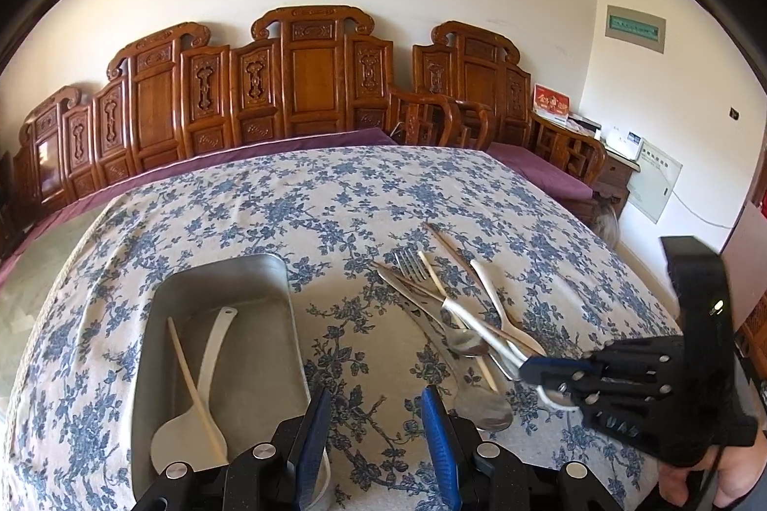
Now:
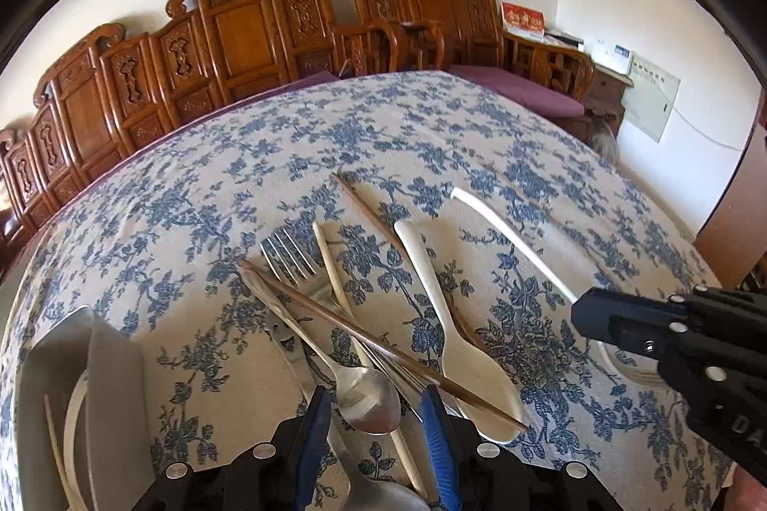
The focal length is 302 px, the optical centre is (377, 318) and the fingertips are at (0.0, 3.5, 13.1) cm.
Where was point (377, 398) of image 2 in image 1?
[476, 341]
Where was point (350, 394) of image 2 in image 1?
[460, 338]
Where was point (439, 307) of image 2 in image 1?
[499, 308]
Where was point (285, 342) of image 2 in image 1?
[414, 311]
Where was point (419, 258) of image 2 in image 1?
[487, 281]
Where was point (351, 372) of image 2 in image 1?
[456, 331]
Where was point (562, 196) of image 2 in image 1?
[565, 260]
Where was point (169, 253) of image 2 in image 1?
[301, 245]
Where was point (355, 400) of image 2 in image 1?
[464, 341]
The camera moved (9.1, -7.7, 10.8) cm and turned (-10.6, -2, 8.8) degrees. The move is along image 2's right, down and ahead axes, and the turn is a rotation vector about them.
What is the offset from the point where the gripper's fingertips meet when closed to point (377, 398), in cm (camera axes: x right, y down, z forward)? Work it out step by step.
Same point in image 1: (476, 341)
Lens distortion: small
Without the rotation = (476, 341) rotated by (10.6, 2, -8.8) degrees = (487, 268)
Shift in y = 268 - 398 = -130 px
Pixels from centre = 268 - 318 = -50 px
Depth = (focal length * move down - pixels from centre * move ahead) / shift = (302 * (-7.7) - (-50) * 10.8) / (-130) = (-2325.4 - (-540)) / (-130) = -1785.4 / (-130) = 13.7 cm
Right of the camera = (x - centre x) * depth / focal length = (377 - 377) * 13.7 / 302 = 0.0 cm
Down from the camera = (y - centre y) * depth / focal length = (398 - 318) * 13.7 / 302 = 3.6 cm
From the fingertips = (right, down, depth) - fingertips = (0.0, 3.6, 13.7) - (0.0, 3.5, 13.1) = (0.0, 0.1, 0.6) cm
Is that point where the fingertips would close? maybe
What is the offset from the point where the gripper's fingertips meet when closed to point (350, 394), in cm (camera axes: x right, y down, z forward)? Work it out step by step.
Same point in image 1: (460, 338)
Lens distortion: small
Without the rotation = (460, 338) rotated by (10.6, 2, -8.8) degrees = (470, 268)
Shift in y = 268 - 394 = -126 px
Pixels from centre = 268 - 318 = -50 px
Depth = (focal length * move down - pixels from centre * move ahead) / shift = (302 * (-7.7) - (-50) * 10.8) / (-126) = (-2325.4 - (-540)) / (-126) = -1785.4 / (-126) = 14.2 cm
Right of the camera = (x - centre x) * depth / focal length = (350 - 377) * 14.2 / 302 = -1.3 cm
Down from the camera = (y - centre y) * depth / focal length = (394 - 318) * 14.2 / 302 = 3.6 cm
From the fingertips = (right, down, depth) - fingertips = (-1.3, 3.6, 14.2) - (0.0, 3.5, 13.1) = (-1.3, 0.1, 1.1) cm
Is that point where the fingertips would close? maybe
